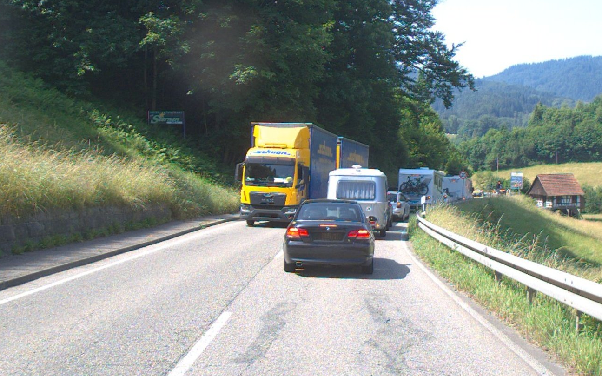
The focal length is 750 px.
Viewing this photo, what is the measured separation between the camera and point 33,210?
17.2 metres

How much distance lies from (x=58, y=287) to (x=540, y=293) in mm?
7250

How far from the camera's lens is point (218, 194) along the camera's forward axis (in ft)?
121

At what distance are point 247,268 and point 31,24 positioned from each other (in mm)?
31623

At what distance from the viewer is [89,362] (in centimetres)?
677

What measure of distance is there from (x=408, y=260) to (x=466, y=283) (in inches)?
187

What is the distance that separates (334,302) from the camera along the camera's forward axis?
1063 centimetres

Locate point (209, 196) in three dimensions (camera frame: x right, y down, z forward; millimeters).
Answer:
(-4240, 368, 35264)

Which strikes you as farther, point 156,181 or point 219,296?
point 156,181

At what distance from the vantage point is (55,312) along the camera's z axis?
9.52 meters

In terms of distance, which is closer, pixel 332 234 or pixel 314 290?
pixel 314 290

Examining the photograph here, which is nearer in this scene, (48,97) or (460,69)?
(48,97)

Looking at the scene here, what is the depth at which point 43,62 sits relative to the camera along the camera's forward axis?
46.6 metres

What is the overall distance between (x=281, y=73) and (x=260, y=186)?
1823 centimetres

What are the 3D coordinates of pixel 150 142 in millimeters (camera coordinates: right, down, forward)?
(-8173, -2337, 41499)

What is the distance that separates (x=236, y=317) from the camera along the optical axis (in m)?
9.04

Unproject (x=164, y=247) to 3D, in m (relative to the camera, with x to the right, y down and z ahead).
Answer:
(-3.50, 1.47, 19.60)

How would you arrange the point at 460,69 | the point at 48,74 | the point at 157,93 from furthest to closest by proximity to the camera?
1. the point at 460,69
2. the point at 157,93
3. the point at 48,74

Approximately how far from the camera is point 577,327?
748 centimetres

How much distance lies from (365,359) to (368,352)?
1.11ft

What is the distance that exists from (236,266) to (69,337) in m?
7.40

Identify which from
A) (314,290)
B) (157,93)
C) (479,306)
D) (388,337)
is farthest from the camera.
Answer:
(157,93)

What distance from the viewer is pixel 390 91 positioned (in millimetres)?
70505
